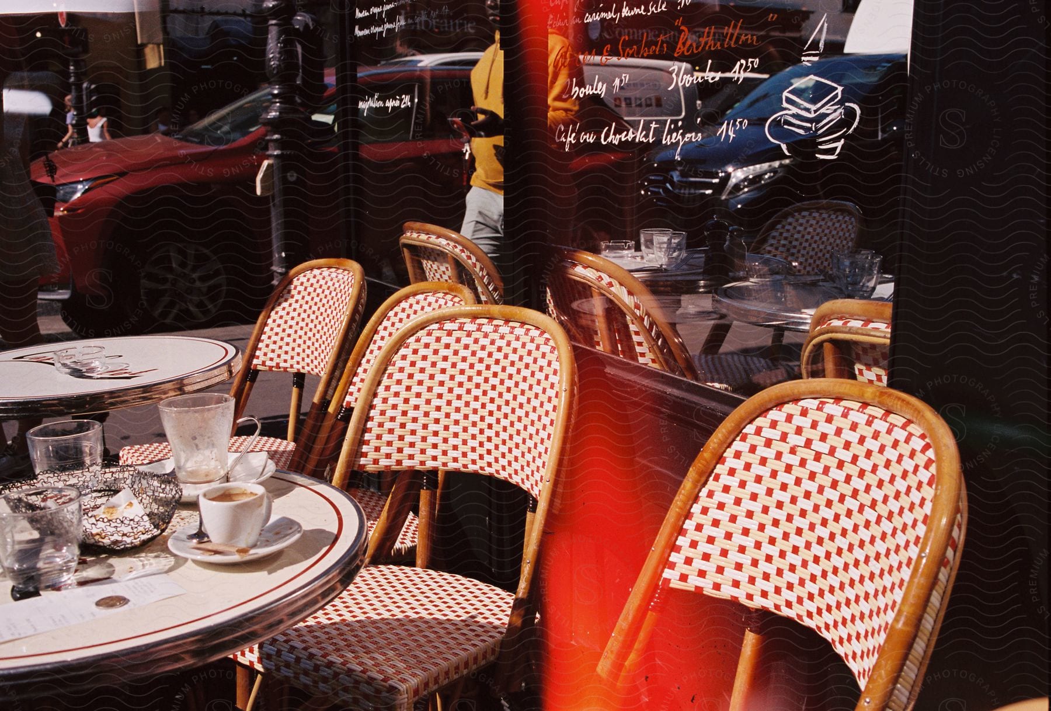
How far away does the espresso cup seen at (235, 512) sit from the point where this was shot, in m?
1.36 m.
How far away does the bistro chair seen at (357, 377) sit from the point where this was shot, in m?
1.96 m.
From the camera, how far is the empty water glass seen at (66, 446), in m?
1.52 m.
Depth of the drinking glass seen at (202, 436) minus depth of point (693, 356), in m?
-0.29 m.
